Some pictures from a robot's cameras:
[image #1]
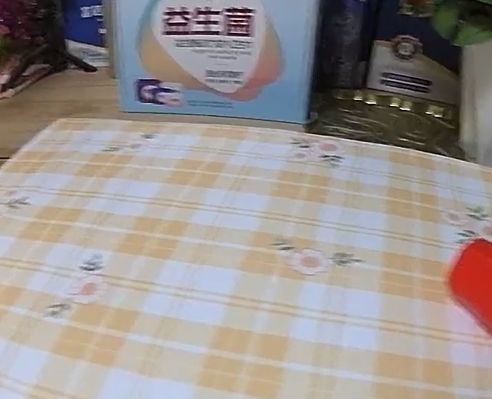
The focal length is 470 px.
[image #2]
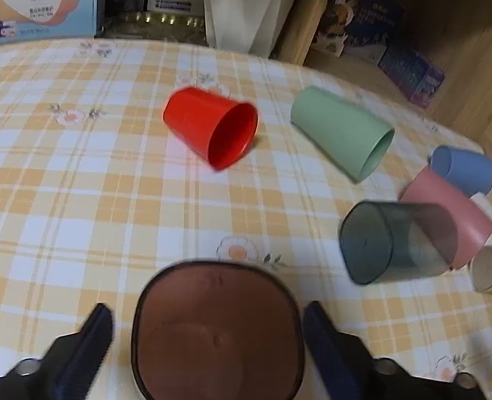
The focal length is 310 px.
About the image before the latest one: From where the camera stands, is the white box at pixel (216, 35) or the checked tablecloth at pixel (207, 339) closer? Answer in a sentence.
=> Pretty sure it's the checked tablecloth.
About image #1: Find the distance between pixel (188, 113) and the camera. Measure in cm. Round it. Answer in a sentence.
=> Pixel (188, 113) sits about 67cm away.
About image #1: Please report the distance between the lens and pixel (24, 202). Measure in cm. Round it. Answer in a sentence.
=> Its depth is about 44cm.
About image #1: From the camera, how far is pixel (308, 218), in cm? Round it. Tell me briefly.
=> 40cm, roughly.
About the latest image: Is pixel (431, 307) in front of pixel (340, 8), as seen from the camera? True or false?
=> true
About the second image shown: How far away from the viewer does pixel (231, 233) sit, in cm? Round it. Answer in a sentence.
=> Its depth is about 24cm.
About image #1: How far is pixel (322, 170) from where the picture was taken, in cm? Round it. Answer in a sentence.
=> I'd say 47cm.
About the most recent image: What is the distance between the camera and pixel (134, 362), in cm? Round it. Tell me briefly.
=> Roughly 8cm from the viewpoint.
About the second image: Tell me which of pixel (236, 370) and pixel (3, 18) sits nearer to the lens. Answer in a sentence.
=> Pixel (236, 370) is closer.
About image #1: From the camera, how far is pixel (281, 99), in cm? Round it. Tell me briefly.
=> About 62cm.
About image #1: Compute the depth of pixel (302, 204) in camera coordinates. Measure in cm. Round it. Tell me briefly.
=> 42cm.
